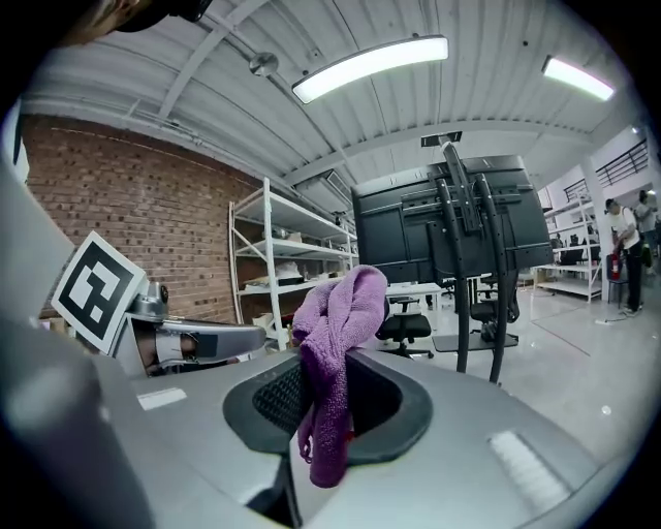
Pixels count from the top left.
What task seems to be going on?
Handling a purple cloth
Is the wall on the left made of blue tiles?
No, the wall on the left is made of reddish-brown brick.
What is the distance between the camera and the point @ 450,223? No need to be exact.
61 centimeters or so.
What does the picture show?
A wide-angle view of a large indoor workspace with a purple cloth at the gripper, white shelves, a brick wall, office chairs and people in the background.
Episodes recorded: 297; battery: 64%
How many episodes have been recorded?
297 episodes have been recorded.
